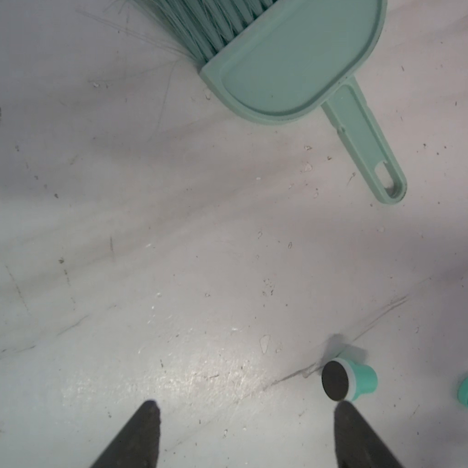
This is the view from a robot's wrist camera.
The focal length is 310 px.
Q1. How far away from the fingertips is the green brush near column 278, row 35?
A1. The green brush near column 278, row 35 is 169 millimeters away.

